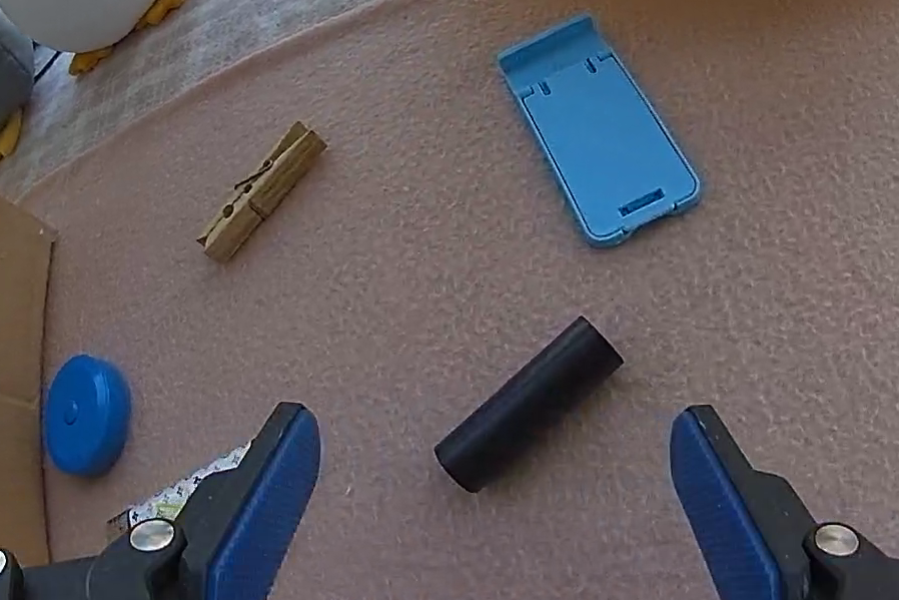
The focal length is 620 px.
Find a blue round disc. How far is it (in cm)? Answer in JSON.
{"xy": [88, 414], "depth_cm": 19.6}
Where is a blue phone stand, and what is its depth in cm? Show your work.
Pixel: (606, 141)
Endpoints: (543, 156), (649, 102)
Size in the image = sqrt((649 - 543)^2 + (156 - 102)^2) = 119 px
Actual size: about 3.7 cm
Distance = focal length * actual size / size in the image = 620 * 3.7 / 119 = 19.3 cm
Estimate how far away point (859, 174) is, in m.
0.157
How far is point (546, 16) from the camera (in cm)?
21.5
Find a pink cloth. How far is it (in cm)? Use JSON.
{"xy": [890, 207], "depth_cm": 15.0}
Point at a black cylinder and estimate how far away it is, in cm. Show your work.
Pixel: (528, 403)
Endpoints: (449, 477), (604, 337)
Size in the image = sqrt((604 - 449)^2 + (477 - 337)^2) = 209 px
Actual size: about 5.2 cm
Distance = focal length * actual size / size in the image = 620 * 5.2 / 209 = 15.4 cm
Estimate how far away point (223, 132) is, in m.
0.247
